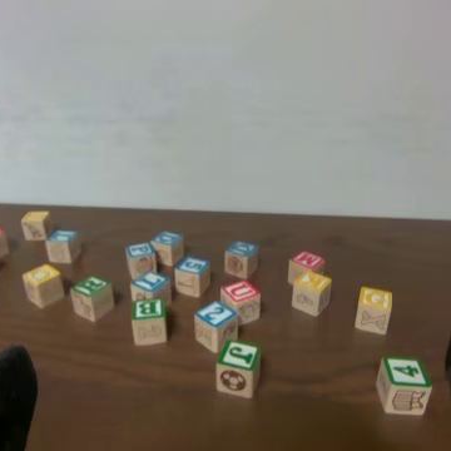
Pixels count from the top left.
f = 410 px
Ignore everything else; how wide is the block seen at [402, 377]? Tell me briefly.
Width-wise, the block seen at [402, 377] comes in at 1.6 inches.
Can you tell how far the block seen at [402, 377] is from the camera? Tell me briefly.
Along the camera's viewing axis, the block seen at [402, 377] is 12.1 inches out.
